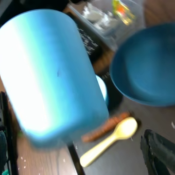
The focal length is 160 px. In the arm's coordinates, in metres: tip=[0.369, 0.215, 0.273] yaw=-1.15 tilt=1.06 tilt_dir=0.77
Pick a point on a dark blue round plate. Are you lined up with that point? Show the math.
Dark blue round plate: pixel (165, 63)
Spot straight below the gripper: (148, 168)
Gap right in the picture ≈ 0.086 m
Gap up in the picture ≈ 0.215 m
Picture right, in the arm's axes = (cos(yaw), sin(yaw)) = (cos(-1.15), sin(-1.15)) = (0.408, -0.913)
Picture up, in the arm's axes = (-sin(yaw), cos(yaw)) = (0.913, 0.408)
Move = gap right * picture right + gap up * picture up = 0.086 * (0.408, -0.913) + 0.215 * (0.913, 0.408) = (0.231, 0.009) m
Goal = tip + move = (0.369, 0.215) + (0.231, 0.009) = (0.600, 0.224) m
Distance to move = sqrt(0.231^2 + 0.009^2) = 0.231 m
Lined up (within 0.02 m)? 0.231 >= 0.02, so no
